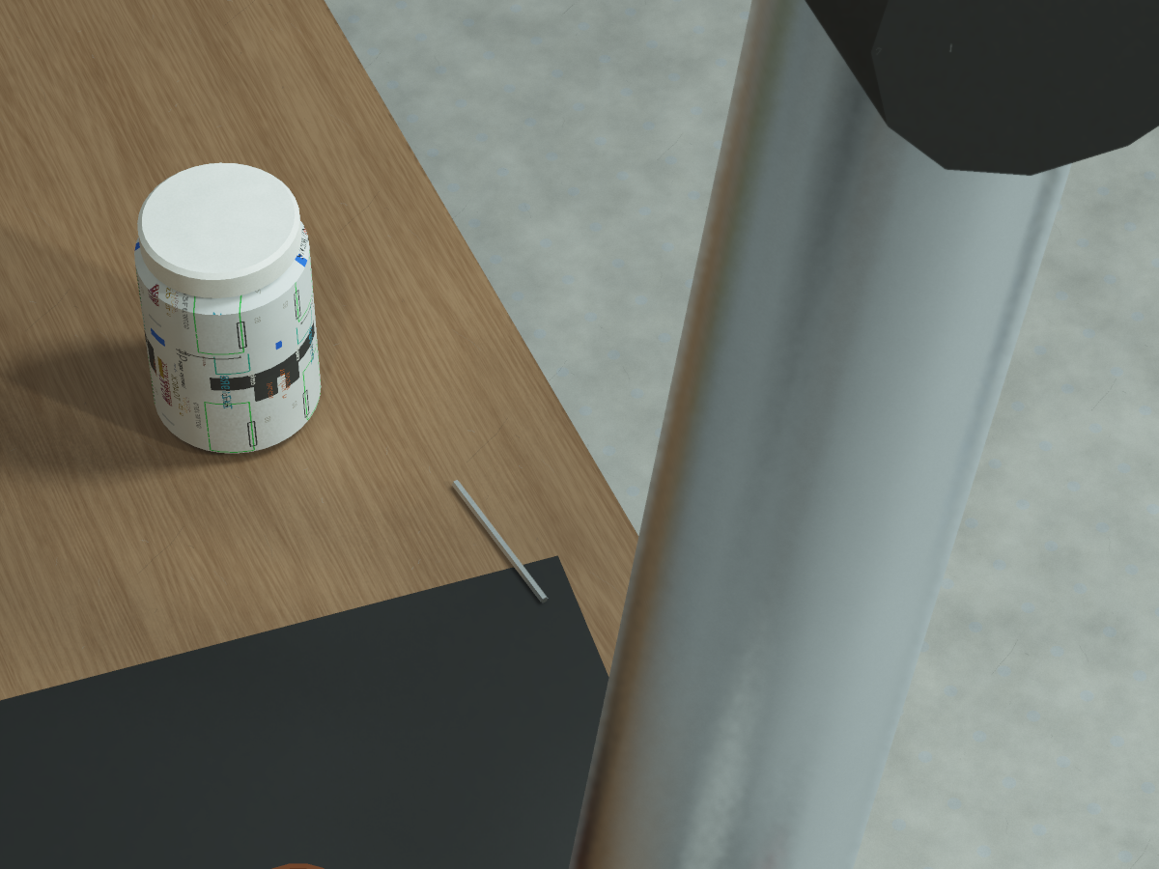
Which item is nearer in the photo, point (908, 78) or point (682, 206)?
point (908, 78)

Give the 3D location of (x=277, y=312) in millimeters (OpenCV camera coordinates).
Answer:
(-125, -51, 1457)

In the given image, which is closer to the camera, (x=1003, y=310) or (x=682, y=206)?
(x=1003, y=310)

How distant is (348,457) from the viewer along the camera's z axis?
59.79 inches

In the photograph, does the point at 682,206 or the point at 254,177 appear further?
the point at 682,206

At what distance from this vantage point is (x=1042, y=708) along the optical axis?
2.34m

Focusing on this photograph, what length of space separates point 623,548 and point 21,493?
260mm

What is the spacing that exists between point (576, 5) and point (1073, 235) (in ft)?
1.47

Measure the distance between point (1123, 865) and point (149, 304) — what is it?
101.3cm

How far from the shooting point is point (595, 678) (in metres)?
1.44

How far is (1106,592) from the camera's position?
2.40 m

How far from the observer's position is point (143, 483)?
4.950 ft

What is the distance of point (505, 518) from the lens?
1.50m

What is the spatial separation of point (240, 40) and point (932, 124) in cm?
100.2

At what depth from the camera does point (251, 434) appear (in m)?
1.50

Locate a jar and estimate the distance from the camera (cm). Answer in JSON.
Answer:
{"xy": [228, 308], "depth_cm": 144.4}

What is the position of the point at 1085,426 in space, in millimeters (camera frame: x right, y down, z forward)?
(360, -6, 2499)

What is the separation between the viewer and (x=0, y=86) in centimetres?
166.7
